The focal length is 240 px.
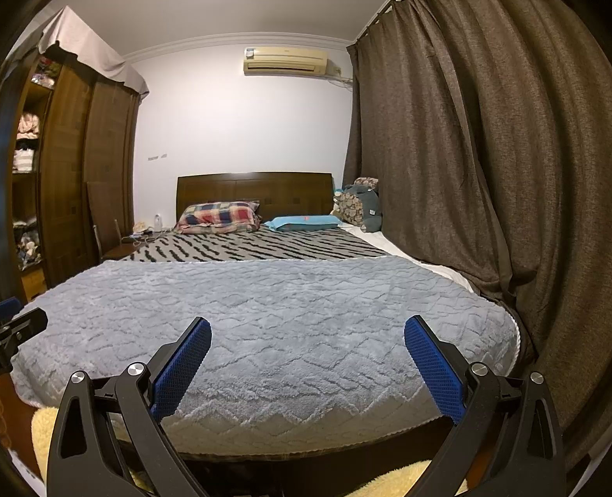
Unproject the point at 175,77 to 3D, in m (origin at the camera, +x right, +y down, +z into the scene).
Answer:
(-1.343, -1.777, 1.729)

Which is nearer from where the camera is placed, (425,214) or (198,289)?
(198,289)

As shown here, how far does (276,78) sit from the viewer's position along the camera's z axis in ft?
6.370

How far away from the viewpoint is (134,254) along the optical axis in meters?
1.085

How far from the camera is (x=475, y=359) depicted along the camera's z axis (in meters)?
0.387

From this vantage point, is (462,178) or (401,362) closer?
(401,362)

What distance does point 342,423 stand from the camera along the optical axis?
0.318 m

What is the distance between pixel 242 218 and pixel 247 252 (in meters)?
0.653

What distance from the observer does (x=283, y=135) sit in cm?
209.7

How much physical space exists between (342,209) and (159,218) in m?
1.750

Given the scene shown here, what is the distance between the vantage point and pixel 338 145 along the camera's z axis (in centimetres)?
220.4

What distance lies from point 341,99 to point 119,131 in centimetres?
221.8

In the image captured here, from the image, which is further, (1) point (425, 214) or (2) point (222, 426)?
(1) point (425, 214)

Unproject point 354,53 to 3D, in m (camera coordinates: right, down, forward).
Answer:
(0.478, -1.932, 1.757)

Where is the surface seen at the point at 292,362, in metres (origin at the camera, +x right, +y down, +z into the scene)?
(-0.023, 0.195, 0.380)

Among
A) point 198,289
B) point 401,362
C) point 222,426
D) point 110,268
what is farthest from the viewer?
point 110,268

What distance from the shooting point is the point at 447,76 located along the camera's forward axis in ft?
2.505

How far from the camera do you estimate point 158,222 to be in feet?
6.612

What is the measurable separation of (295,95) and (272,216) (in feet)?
4.059

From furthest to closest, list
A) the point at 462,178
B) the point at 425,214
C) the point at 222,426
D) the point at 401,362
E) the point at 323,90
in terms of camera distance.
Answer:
the point at 323,90
the point at 425,214
the point at 462,178
the point at 401,362
the point at 222,426

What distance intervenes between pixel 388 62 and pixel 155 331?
1996 millimetres

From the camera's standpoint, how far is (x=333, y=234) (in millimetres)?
1674

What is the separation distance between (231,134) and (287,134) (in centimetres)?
53.2
